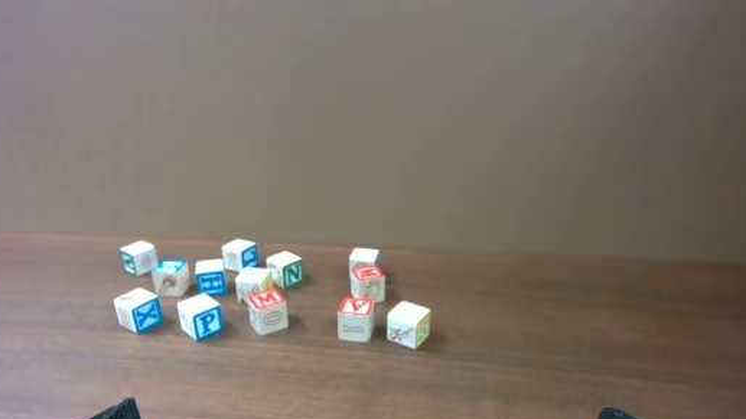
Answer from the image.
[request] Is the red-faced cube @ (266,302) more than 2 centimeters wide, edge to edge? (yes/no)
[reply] Yes.
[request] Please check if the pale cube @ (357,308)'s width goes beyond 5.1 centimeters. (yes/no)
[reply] No.
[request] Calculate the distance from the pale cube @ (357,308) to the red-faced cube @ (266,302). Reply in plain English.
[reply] Taking depth into account, the pale cube @ (357,308) and the red-faced cube @ (266,302) are 8.7 centimeters apart.
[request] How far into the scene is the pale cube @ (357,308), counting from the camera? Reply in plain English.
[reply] From the viewpoint of this photo, the pale cube @ (357,308) is 43.9 centimeters away.
